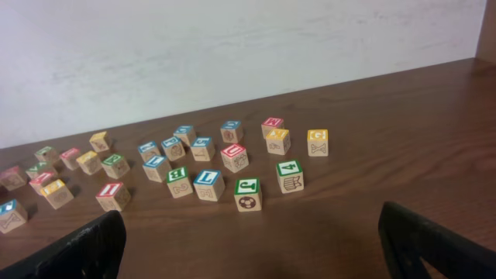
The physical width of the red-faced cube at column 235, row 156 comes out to four centimetres.
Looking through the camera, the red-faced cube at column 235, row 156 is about thirty-eight centimetres away.
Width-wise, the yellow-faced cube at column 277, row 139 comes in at four centimetres.
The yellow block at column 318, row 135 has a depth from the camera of thirty-eight centimetres.
